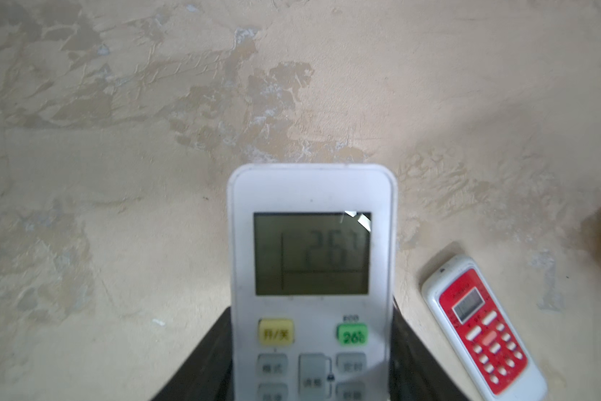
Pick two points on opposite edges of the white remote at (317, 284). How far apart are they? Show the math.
True size ~ 5.3 cm
Endpoints: (231, 284), (392, 284)
Size in the image = 392 - 231 = 161 px
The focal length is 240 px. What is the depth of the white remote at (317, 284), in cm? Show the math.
Depth = focal length * true size / size in the image = 240 * 5.3 / 161 = 7.9 cm
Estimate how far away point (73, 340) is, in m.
0.175
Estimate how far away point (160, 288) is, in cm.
18.6
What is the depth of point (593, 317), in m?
0.240
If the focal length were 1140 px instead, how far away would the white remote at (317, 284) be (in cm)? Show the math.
Depth = focal length * true size / size in the image = 1140 * 5.3 / 161 = 37.5 cm
